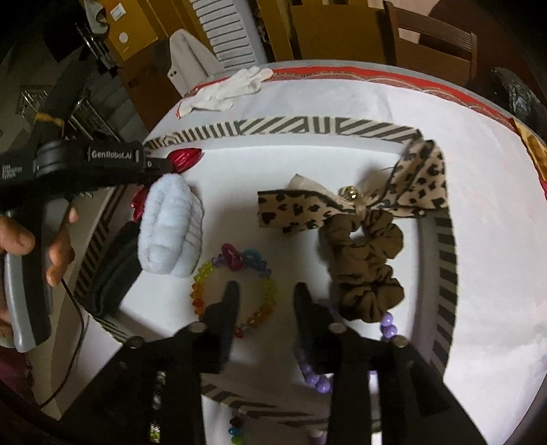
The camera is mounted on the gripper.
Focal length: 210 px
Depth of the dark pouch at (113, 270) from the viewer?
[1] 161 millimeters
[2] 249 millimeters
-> [1] 161 millimeters
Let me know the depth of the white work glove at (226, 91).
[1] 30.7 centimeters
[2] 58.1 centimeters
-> [1] 30.7 centimeters
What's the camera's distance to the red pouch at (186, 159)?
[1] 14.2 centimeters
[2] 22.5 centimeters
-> [2] 22.5 centimeters
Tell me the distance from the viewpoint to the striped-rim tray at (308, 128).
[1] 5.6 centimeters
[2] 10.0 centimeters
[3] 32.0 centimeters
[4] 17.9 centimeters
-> [4] 17.9 centimeters
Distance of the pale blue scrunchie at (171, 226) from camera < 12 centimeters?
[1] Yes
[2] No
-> [2] No
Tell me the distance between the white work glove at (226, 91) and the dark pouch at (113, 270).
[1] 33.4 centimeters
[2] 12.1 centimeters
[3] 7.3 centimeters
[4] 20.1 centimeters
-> [1] 33.4 centimeters
